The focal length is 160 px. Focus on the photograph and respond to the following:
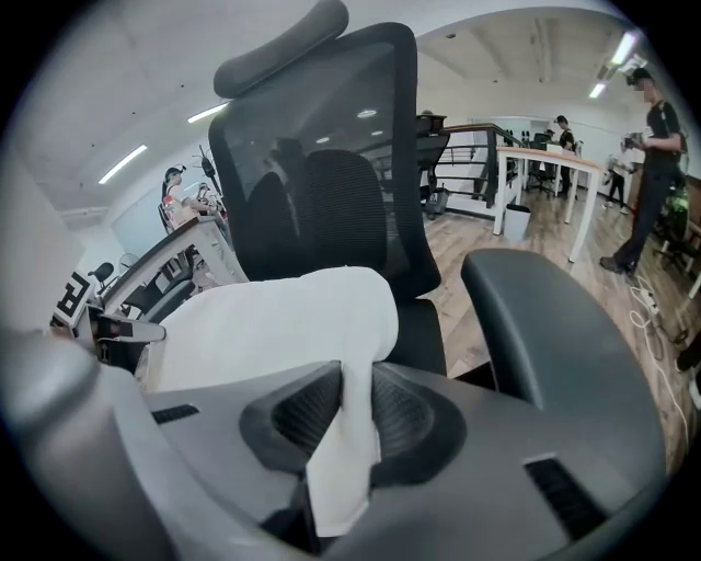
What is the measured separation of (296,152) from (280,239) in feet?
0.555

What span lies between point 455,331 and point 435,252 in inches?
27.19

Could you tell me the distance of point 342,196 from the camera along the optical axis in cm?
25.3

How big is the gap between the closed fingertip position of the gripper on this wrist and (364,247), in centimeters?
20.9

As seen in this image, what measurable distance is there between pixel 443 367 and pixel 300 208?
352mm

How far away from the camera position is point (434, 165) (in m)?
1.358

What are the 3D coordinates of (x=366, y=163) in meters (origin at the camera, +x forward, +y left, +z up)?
(0.221, -0.019, 0.180)

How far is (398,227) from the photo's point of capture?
24.8cm

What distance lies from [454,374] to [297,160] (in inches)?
32.59

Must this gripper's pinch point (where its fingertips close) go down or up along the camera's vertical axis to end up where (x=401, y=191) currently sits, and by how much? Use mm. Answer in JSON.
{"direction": "up", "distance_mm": 187}

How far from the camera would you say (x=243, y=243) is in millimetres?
355

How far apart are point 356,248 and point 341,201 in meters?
0.084

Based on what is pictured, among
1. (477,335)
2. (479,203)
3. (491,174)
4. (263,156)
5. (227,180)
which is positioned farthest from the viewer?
(479,203)

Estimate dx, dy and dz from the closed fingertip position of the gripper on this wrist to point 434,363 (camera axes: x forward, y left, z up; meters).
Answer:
(0.110, -0.125, -0.067)

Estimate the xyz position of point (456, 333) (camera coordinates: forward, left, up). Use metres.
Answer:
(0.679, -0.472, -0.239)

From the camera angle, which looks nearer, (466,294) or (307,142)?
(307,142)

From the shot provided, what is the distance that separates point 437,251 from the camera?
3.904 ft

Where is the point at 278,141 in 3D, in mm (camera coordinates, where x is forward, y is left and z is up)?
(243, 143, 266)

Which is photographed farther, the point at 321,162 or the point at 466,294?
the point at 466,294

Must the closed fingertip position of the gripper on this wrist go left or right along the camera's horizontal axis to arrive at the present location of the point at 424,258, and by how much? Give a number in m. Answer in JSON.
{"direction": "right", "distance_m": 0.125}

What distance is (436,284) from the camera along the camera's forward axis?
0.305 m

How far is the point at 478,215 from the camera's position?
4.737 ft

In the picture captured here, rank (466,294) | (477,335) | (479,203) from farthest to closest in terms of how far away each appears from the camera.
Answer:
(479,203)
(466,294)
(477,335)

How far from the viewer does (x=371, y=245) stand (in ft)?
0.908

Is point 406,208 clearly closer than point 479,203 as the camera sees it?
Yes

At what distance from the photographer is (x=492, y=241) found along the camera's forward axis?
43.70 inches

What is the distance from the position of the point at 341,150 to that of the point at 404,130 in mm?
102
